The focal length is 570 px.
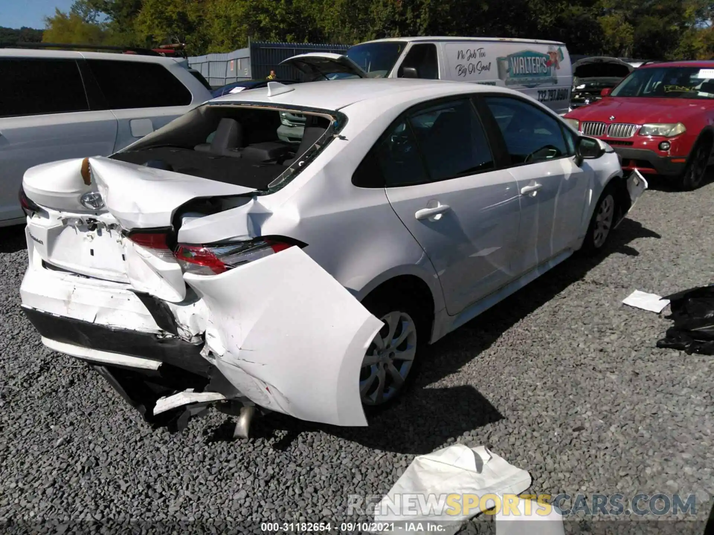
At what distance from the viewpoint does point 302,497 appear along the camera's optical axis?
2414 millimetres

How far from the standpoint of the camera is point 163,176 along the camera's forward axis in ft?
7.97

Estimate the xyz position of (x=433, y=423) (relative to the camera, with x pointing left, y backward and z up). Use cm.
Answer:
(-39, -286, -79)

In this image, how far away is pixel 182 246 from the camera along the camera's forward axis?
2.20 m

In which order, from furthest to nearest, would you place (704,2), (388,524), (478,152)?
1. (704,2)
2. (478,152)
3. (388,524)

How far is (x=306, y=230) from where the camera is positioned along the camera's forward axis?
7.61ft

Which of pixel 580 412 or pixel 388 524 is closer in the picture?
pixel 388 524

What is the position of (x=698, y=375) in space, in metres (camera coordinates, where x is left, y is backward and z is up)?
(-1.95, -3.23, -0.62)

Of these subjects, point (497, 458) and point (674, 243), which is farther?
point (674, 243)

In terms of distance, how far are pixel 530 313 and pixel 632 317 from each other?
679mm

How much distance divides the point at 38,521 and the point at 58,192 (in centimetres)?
139

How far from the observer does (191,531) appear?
7.38 feet

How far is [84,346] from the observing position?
2693mm

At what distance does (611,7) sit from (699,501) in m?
48.2

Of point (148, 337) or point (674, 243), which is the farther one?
point (674, 243)

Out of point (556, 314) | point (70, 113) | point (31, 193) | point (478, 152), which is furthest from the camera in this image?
point (70, 113)

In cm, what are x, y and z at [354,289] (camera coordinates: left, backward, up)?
(1, -248, -10)

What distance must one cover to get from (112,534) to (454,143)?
2566 millimetres

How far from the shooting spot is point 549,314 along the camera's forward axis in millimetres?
4043

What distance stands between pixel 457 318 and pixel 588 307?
4.57 feet

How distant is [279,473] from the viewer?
254 centimetres

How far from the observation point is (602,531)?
7.36ft

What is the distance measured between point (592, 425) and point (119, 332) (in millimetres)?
2301
